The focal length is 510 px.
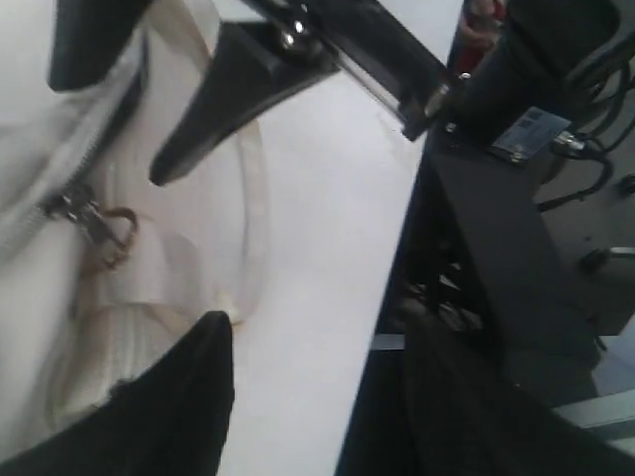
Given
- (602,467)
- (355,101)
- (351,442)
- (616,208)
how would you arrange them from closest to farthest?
1. (602,467)
2. (351,442)
3. (355,101)
4. (616,208)

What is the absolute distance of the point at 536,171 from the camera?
49.5 cm

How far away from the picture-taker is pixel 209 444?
107mm

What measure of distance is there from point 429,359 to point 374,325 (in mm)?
280

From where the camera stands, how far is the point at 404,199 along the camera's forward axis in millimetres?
441

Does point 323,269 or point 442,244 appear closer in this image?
point 323,269

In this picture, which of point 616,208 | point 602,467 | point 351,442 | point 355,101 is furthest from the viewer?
point 616,208

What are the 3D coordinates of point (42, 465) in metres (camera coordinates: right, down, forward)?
(-0.033, 0.027, 0.063)

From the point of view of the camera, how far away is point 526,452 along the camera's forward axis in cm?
6.7

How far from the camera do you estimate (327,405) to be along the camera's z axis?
34.3 cm

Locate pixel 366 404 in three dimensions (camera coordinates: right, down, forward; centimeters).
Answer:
(3.6, 12.3, 38.4)

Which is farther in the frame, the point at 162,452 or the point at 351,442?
the point at 351,442

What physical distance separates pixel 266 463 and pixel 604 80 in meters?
0.37

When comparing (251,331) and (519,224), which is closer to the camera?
(251,331)

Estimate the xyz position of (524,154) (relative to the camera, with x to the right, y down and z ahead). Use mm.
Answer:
(196, -80, 483)

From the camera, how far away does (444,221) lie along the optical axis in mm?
494

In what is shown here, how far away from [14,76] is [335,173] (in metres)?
0.26

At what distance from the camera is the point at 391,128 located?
47.6 cm

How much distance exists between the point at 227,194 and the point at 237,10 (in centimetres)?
20.5

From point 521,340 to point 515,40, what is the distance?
0.28 m

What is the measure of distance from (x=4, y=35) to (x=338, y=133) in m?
0.28

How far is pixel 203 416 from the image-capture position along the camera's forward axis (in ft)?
0.33

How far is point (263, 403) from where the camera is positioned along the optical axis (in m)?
0.33
